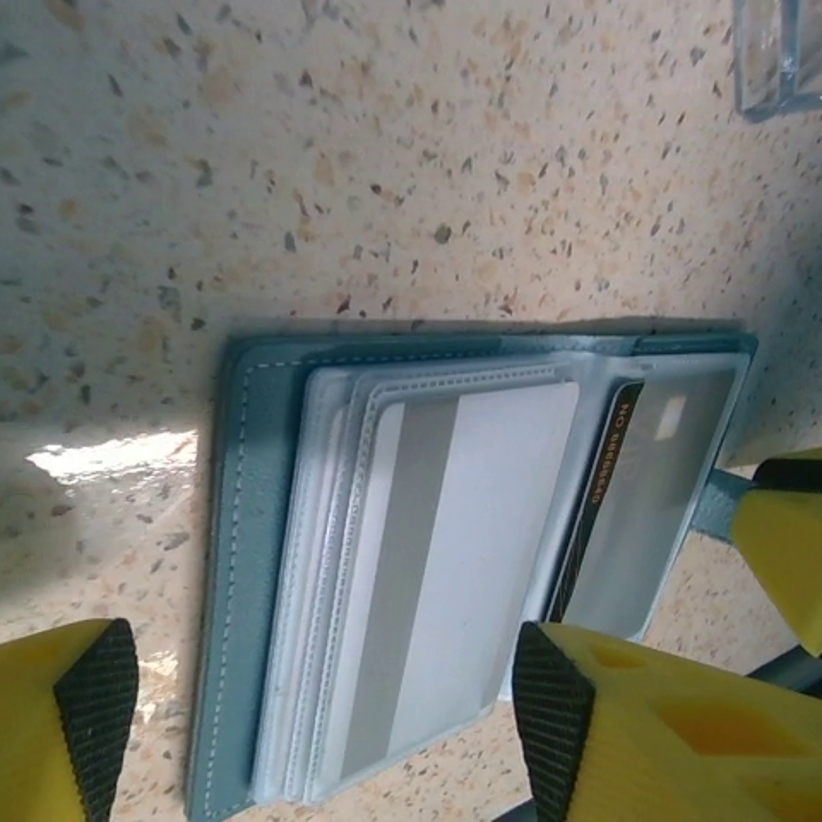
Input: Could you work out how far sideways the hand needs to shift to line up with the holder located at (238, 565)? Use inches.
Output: Close to 0.6 inches to the left.
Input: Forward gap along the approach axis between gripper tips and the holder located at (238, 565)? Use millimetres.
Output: The holder located at (238, 565): 21 millimetres.
